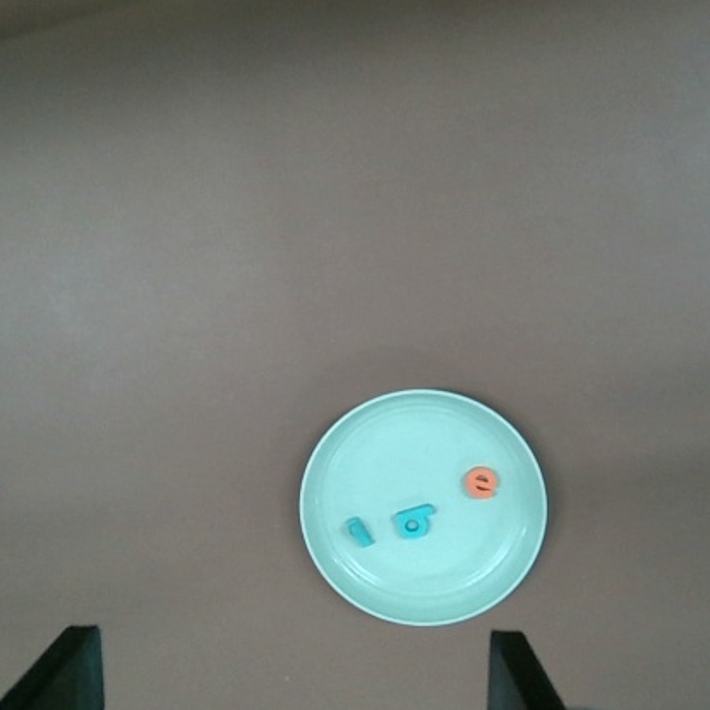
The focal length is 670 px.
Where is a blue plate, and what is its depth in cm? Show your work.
Position in the image: (419, 551)
Edge pixels: (300, 507), (546, 507)
Span in the image = 546 - 300 = 246 px
True span ≈ 19.8 cm
Distance from the camera = focal length * true span / span in the image = 670 * 19.8 / 246 = 53.9 cm
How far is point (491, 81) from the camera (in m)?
0.505
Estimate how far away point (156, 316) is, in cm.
56.0
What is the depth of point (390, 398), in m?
0.529
